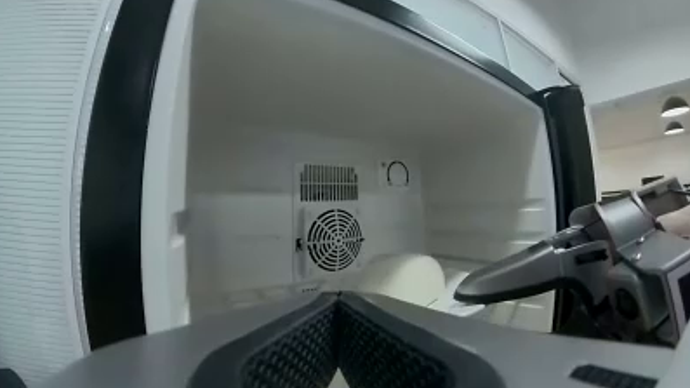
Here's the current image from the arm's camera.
<question>The fan grille width? I need it in millimetres. Digits only.</question>
<answer>80</answer>
<question>The fridge seen at (131, 160) and the fan grille seen at (332, 235): distance? I need it in millimetres. Digits only.</question>
<answer>274</answer>
<question>Say the depth of the fridge. I need it in millimetres. Digits only.</question>
<answer>74</answer>
